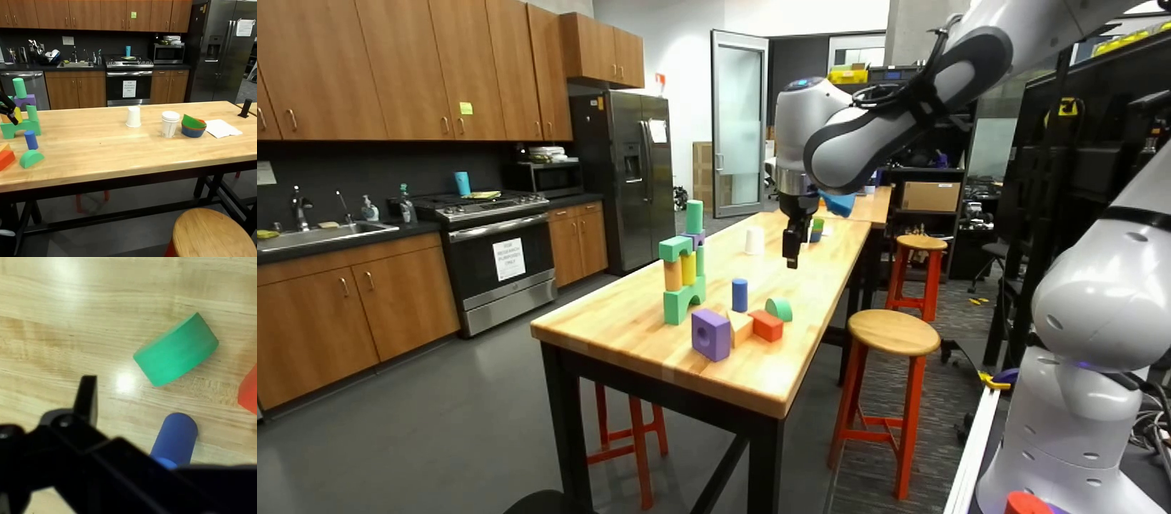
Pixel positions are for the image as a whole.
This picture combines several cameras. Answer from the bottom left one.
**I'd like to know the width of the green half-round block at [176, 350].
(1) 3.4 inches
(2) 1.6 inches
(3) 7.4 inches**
2

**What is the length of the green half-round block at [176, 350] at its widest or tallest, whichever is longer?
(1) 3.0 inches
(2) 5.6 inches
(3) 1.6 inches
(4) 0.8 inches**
1

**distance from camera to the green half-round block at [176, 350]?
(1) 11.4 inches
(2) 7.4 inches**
1

